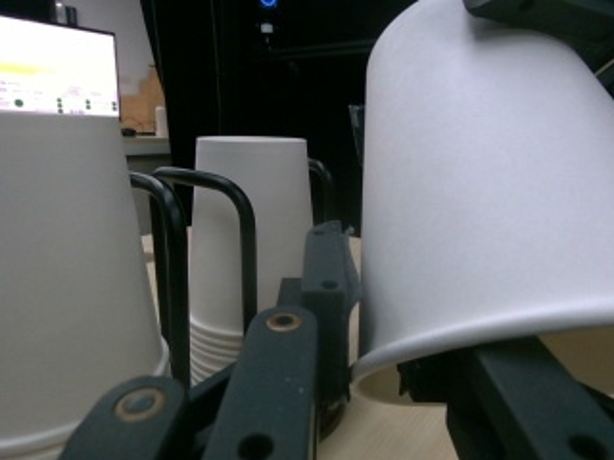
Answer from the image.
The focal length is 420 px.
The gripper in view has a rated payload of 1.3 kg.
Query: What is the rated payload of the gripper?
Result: 1.3 kg
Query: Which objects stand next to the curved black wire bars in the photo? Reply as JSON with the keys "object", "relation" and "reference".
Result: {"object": "white cups", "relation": "next to", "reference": "curved black wire bars"}
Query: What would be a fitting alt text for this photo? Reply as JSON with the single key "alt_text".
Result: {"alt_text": "A dark robotic gripper with a tilted white paper cup, and more upside-down white cups by black wire holders."}
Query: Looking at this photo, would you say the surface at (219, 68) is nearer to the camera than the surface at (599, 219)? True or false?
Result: false
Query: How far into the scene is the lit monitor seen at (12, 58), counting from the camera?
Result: 150.8 centimeters
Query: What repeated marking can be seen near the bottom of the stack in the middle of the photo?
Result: It has a series of horizontal ridges formed by stacked rims.
